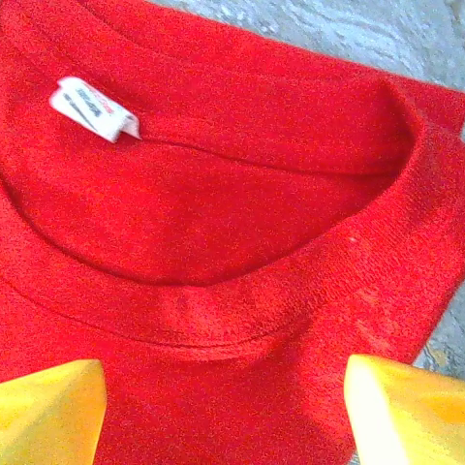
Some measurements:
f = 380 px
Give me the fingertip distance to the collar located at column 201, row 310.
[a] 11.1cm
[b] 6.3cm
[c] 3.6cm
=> c
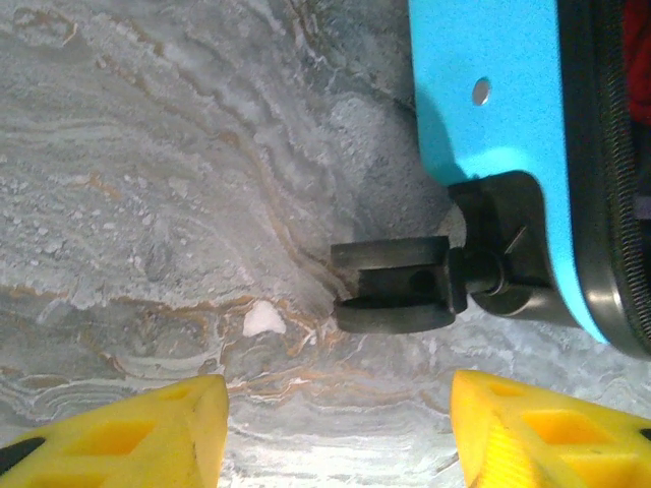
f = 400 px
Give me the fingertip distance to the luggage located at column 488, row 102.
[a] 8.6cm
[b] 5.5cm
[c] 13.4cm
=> c
